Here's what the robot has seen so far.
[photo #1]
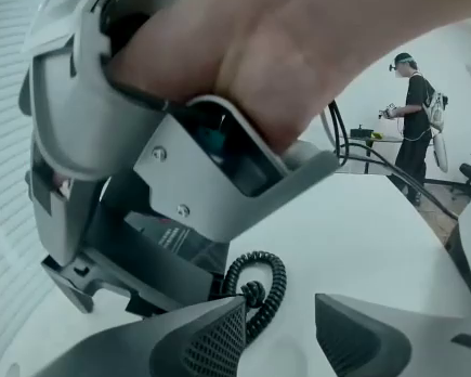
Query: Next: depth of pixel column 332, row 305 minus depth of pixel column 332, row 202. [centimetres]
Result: -30.4 cm.
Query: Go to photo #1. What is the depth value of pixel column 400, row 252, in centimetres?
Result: 18.3 cm.
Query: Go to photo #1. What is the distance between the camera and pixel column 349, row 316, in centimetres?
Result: 4.5 cm.
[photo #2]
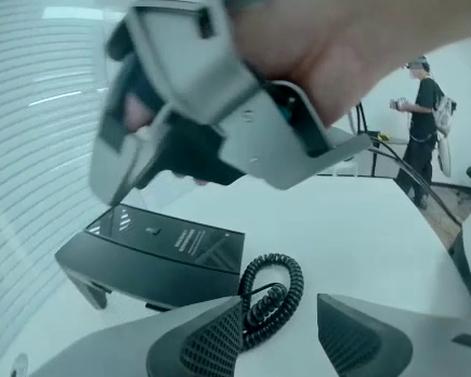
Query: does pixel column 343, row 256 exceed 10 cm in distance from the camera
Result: Yep.
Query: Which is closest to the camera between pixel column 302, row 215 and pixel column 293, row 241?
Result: Pixel column 293, row 241.
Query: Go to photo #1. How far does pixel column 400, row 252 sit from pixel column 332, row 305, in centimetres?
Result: 27.7 cm.
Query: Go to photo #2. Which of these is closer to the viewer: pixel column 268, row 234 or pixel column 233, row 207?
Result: Pixel column 268, row 234.
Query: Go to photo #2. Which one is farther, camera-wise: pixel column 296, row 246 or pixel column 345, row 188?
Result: Pixel column 345, row 188.
